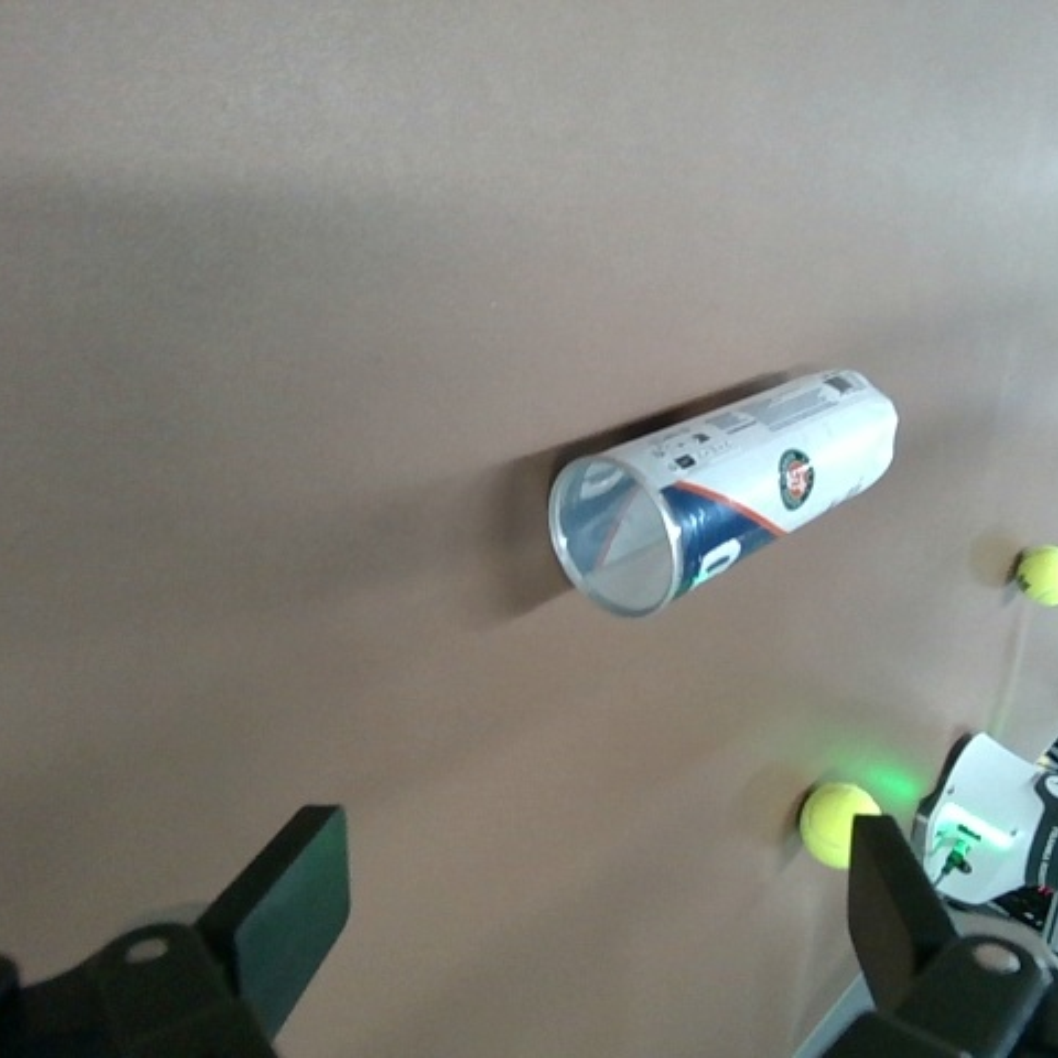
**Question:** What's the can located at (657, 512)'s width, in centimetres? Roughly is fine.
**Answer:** 7

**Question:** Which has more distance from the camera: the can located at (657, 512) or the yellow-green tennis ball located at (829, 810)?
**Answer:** yellow-green tennis ball

